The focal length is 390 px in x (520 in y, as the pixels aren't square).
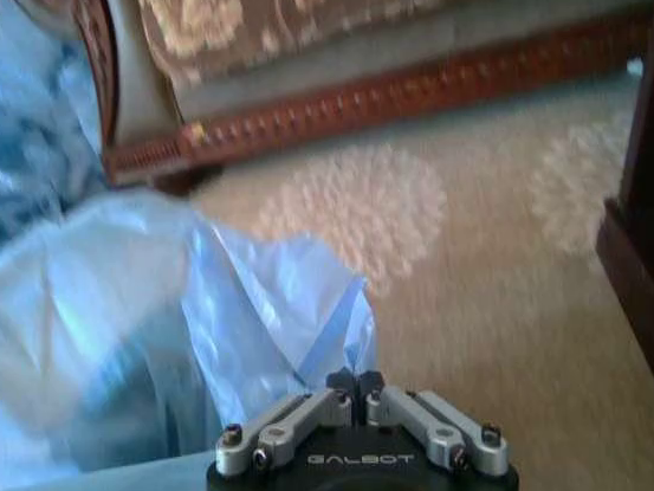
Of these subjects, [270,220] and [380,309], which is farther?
[270,220]

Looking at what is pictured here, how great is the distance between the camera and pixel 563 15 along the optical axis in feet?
2.517

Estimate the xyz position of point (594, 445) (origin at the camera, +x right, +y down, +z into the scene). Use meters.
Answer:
(0.317, 0.178, 0.446)

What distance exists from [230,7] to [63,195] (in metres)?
0.725

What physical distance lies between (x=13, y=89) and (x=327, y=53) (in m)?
1.018

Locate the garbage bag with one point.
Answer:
(157,331)

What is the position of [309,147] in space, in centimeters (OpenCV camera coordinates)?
(-5.0, -20.8, 109.1)

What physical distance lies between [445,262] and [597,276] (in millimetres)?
230

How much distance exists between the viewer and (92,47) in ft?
2.961

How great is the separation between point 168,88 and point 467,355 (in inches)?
32.14

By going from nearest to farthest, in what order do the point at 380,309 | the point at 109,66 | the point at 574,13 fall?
the point at 380,309
the point at 574,13
the point at 109,66

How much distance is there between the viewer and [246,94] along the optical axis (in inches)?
36.43

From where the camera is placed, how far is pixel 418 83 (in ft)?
2.792

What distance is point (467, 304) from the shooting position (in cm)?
61.8

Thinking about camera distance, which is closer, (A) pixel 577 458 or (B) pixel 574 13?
(A) pixel 577 458

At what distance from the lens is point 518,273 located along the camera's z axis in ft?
2.064

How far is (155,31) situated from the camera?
31.77 inches

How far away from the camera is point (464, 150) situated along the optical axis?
2.908 feet
